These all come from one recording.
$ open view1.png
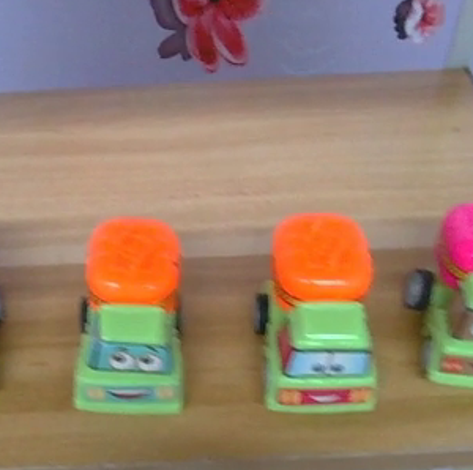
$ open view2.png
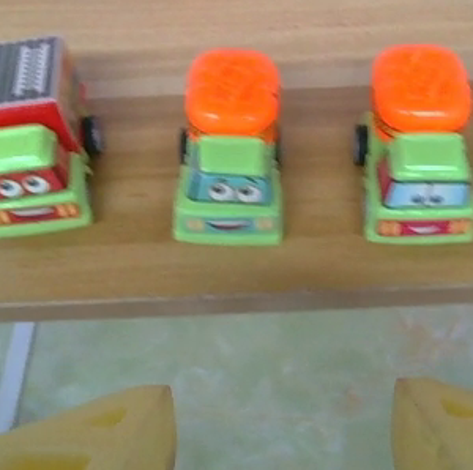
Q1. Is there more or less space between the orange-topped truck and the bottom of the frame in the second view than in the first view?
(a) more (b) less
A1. a

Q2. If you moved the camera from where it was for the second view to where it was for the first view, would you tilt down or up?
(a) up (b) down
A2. a

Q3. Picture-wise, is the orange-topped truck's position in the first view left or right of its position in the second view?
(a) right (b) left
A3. b

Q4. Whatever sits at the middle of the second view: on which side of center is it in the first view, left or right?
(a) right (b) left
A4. b

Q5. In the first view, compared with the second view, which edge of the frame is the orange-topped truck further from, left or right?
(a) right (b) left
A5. a

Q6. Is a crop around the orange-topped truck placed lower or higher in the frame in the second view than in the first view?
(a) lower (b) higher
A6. b

